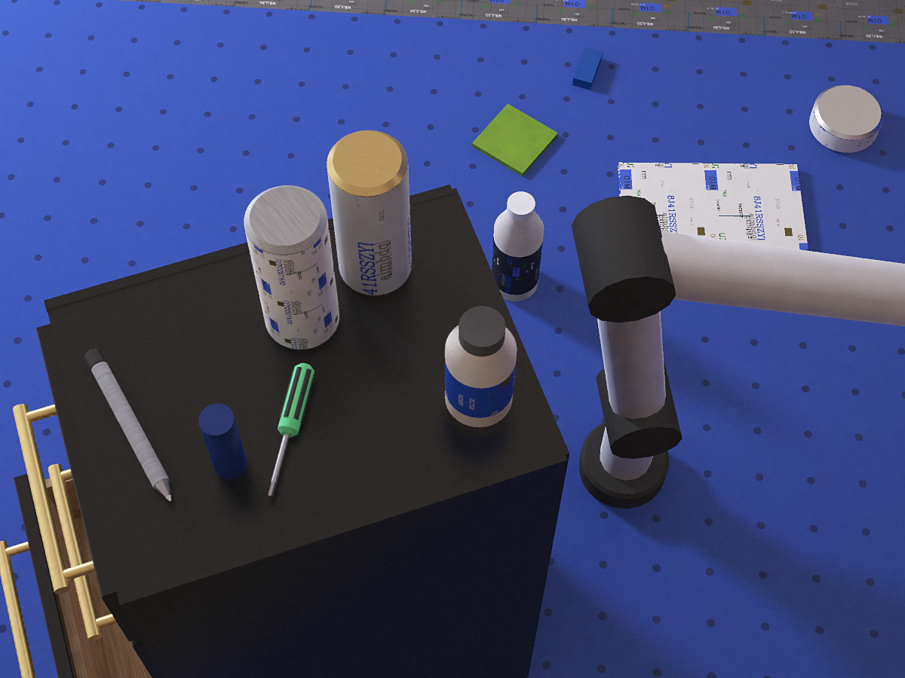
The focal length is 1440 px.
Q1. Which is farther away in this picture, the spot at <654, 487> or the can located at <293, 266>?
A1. the spot at <654, 487>

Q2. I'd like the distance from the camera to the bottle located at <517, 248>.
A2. around 5.2ft

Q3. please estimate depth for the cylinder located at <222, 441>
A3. around 3.0ft

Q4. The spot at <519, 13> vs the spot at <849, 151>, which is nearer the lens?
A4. the spot at <849, 151>

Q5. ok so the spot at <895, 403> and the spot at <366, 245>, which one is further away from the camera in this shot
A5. the spot at <895, 403>

